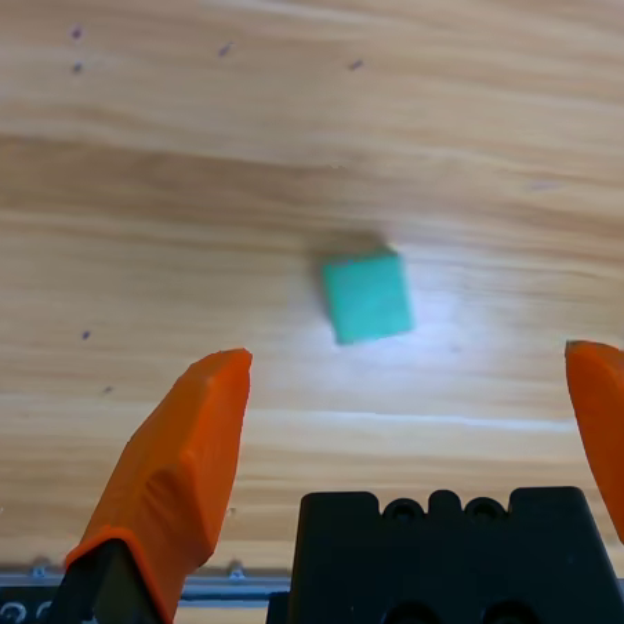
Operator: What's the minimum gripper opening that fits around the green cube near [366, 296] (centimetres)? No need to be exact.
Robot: About 4 cm, judging by the image.
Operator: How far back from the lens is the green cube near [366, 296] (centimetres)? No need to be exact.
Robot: I'd estimate 27 cm.
